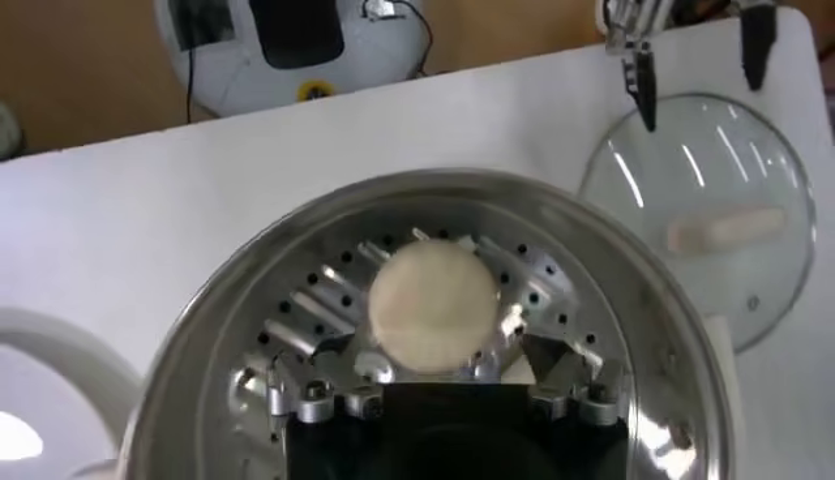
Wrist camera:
To grasp the cream-white round dough bun @ (433, 298), the gripper must open about 7.6 cm.
